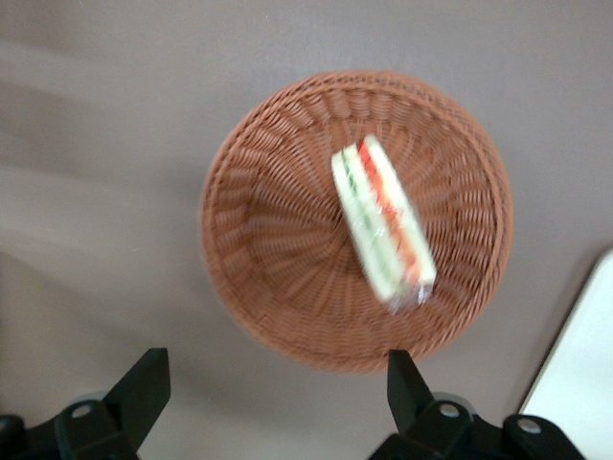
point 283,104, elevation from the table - 5.3cm
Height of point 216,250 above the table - 4.9cm
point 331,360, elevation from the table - 4.9cm
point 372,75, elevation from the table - 5.6cm
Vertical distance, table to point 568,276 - 0.0cm
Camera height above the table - 39.5cm
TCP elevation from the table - 25.2cm
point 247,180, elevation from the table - 2.0cm
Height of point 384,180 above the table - 7.3cm
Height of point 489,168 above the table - 6.0cm
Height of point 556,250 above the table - 0.0cm
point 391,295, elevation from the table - 13.2cm
